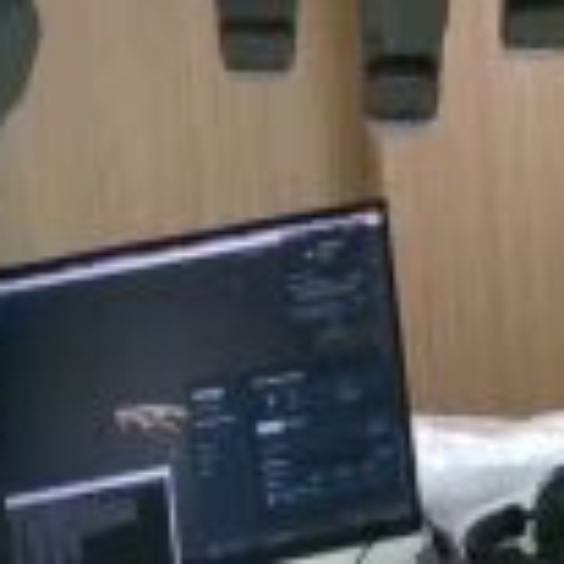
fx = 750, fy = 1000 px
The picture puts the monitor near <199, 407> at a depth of 3.1 ft.
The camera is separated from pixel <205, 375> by 3.1 ft.
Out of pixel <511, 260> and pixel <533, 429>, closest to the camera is pixel <533, 429>.
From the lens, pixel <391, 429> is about 3.1 ft away.
